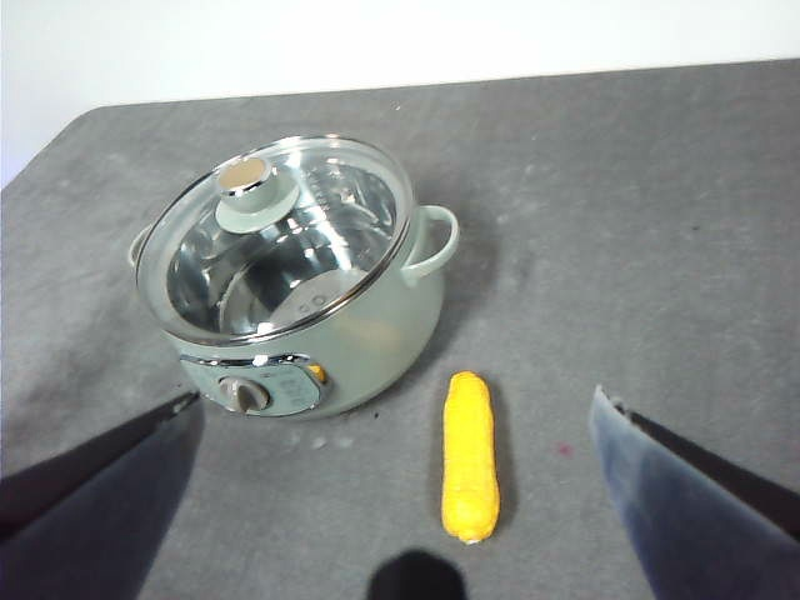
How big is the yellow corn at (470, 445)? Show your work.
True span ≈ 13.0 cm
Edge pixels: (470, 373), (470, 543)
Span in pixels = 543 - 373 = 170 px
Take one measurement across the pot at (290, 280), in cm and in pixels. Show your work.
True span ≈ 21.7 cm
Edge pixels: (180, 358), (414, 202)
Span in pixels = sqrt((414 - 180)^2 + (358 - 202)^2) = 281 px
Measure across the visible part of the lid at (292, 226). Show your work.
True span ≈ 22.8 cm
Edge pixels: (158, 319), (391, 159)
Span in pixels = sqrt((391 - 158)^2 + (319 - 159)^2) = 283 px
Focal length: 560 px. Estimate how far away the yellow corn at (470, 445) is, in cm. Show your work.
Depth = focal length * true span / span in pixels = 560 * 13.0 / 170 = 42.8 cm
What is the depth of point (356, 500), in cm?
44.7
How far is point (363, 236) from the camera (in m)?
0.547
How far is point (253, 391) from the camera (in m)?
0.422
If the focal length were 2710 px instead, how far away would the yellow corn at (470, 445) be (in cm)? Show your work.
Depth = focal length * true span / span in pixels = 2710 * 13.0 / 170 = 207.2 cm
